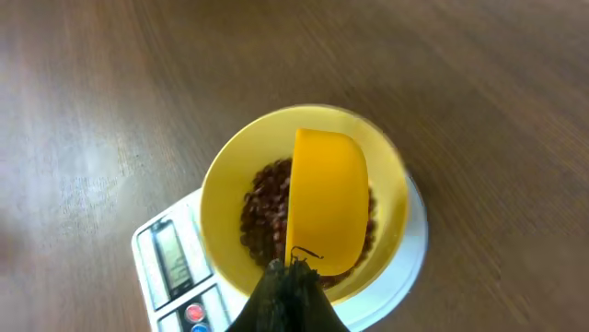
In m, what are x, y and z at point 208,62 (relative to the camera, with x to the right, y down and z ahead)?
(-0.099, -0.123, 0.355)

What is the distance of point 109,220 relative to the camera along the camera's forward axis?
28.7cm

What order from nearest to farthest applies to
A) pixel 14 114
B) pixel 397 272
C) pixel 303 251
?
pixel 303 251
pixel 397 272
pixel 14 114

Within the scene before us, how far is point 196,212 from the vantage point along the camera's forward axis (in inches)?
9.71

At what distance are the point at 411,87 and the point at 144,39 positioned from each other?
34.8cm

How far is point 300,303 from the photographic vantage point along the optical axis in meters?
0.066

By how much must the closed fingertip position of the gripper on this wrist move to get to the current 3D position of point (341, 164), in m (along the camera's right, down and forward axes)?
(0.021, -0.035, 0.031)

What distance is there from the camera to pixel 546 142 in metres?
0.237

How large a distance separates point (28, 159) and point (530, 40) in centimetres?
55.1

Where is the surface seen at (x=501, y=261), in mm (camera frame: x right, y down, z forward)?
(147, 67, 208)

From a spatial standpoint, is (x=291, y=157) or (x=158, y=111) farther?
(x=158, y=111)

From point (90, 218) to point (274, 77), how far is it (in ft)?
0.772

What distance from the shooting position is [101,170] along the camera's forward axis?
0.316 m

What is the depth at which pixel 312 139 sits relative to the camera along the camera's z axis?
13.0cm

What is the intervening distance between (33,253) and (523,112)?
0.469 meters

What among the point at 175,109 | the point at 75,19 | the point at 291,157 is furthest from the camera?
the point at 75,19

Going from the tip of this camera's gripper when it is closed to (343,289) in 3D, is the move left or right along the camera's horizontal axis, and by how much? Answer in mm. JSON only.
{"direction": "right", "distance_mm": 28}

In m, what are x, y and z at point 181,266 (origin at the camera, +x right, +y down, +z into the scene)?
(-0.086, 0.079, 0.232)

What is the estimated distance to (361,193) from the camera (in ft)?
0.412

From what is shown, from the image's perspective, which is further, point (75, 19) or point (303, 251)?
point (75, 19)

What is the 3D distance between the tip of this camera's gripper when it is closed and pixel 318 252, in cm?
2.5

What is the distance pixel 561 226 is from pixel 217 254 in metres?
0.238

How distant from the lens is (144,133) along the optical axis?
327 mm

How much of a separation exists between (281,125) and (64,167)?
10.96 inches

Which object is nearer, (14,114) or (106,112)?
(106,112)

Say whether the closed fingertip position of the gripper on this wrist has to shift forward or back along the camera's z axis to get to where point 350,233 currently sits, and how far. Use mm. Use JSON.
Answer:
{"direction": "forward", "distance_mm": 27}

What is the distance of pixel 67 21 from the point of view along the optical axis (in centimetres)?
45.8
